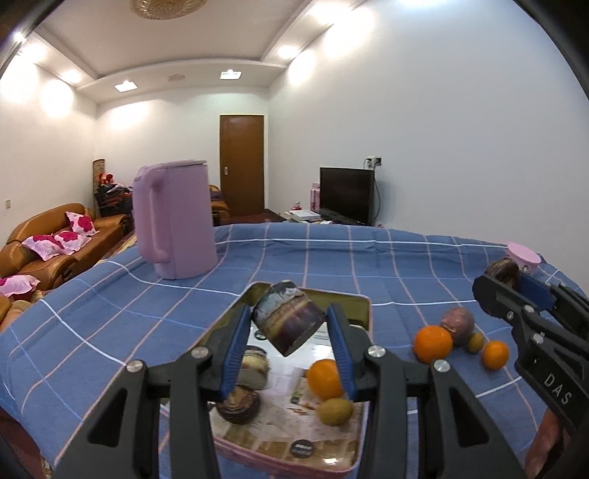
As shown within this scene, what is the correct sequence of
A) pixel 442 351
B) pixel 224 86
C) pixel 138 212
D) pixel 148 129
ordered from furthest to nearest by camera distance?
pixel 224 86 → pixel 148 129 → pixel 138 212 → pixel 442 351

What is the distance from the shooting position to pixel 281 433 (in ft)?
0.441

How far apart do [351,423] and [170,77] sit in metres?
4.548

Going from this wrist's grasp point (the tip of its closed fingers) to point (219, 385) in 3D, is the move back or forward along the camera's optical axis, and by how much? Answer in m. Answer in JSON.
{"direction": "back", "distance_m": 0.067}

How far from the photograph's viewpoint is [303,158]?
9.242 ft

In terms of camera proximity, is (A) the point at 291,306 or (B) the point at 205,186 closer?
(A) the point at 291,306

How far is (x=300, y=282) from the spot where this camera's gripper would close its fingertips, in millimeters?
247

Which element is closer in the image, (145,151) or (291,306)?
(291,306)

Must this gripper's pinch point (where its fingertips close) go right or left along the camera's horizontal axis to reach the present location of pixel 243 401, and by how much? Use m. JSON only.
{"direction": "left", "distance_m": 0.034}

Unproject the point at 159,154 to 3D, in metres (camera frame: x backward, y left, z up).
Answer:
(-3.402, 2.378, 1.813)

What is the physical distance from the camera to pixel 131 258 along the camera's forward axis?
393mm

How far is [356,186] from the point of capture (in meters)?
1.687

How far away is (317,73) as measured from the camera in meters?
2.081

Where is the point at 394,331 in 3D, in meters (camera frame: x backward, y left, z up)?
(-0.251, -0.134, -0.100)

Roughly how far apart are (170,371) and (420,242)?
493 millimetres

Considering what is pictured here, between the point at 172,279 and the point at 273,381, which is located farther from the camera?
the point at 172,279

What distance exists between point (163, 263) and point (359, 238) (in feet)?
1.272

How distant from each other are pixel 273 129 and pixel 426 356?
4.313 meters

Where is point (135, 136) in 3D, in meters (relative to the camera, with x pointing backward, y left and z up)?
(-3.095, 2.861, 2.158)

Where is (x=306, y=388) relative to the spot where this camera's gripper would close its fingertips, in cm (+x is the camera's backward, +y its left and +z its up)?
(-5.0, -1.7, -9.1)

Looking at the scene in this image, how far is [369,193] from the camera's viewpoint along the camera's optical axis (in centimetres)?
157.0

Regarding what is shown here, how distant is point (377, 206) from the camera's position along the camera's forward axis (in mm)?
1706

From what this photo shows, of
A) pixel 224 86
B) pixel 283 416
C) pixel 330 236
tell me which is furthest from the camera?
pixel 224 86

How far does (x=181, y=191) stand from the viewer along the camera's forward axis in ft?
1.133

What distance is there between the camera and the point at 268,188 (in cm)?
439.9

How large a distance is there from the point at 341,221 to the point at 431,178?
91.0 centimetres

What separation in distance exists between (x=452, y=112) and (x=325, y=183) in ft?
4.514
